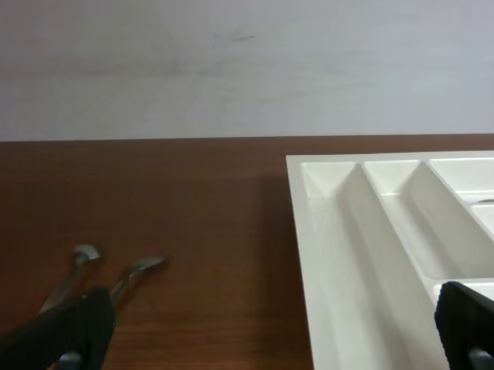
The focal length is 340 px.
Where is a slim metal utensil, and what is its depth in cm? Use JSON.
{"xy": [88, 254], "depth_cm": 35.3}
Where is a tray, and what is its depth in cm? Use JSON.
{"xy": [441, 226], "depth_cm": 37.8}
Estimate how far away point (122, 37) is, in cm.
53.8
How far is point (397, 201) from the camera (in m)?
0.444
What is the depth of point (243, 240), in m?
0.376
